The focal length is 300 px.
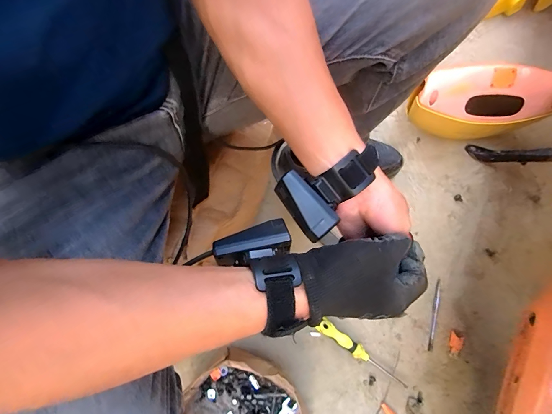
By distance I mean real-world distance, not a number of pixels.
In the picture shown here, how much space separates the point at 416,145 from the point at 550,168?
298 mm

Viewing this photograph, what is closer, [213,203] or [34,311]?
[34,311]

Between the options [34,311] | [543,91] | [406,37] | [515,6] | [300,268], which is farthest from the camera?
[515,6]

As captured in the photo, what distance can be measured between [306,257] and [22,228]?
0.22m

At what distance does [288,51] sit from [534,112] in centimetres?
64.2

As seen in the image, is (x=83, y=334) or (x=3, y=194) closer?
(x=83, y=334)

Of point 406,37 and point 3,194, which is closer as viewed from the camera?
point 3,194

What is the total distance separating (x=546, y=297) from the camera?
41.4cm

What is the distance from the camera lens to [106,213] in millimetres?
265

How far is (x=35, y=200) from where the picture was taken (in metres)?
0.24

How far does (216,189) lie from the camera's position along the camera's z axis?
0.49 metres

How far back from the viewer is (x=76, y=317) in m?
0.15

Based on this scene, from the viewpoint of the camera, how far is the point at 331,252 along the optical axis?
241mm

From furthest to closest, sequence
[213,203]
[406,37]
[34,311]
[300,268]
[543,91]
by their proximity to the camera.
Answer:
[543,91] → [213,203] → [406,37] → [300,268] → [34,311]

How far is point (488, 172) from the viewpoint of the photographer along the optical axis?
707 mm

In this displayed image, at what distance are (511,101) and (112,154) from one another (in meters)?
0.73

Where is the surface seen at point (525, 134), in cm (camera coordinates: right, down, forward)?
(61.3, -17.8, 73.6)

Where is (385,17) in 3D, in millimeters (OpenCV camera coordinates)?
(97, -167, 265)

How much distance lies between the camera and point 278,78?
257 mm

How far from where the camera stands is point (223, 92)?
0.34 metres

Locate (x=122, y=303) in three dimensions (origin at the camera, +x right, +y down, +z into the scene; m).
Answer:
(-0.087, 0.054, 0.169)

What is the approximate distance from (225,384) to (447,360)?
1.395 feet

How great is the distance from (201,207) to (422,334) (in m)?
0.49
